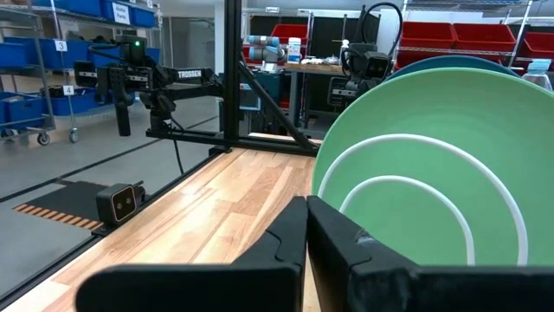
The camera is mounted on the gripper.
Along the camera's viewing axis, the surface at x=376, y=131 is 19.7 centimetres out.
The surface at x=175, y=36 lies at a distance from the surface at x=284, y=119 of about 441.6 centimetres.
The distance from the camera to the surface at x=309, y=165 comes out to 71.9 centimetres.
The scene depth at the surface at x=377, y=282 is 4.7 centimetres.
